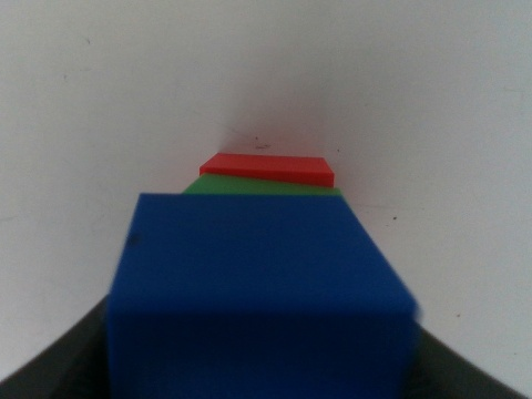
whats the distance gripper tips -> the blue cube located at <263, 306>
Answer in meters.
0.035 m
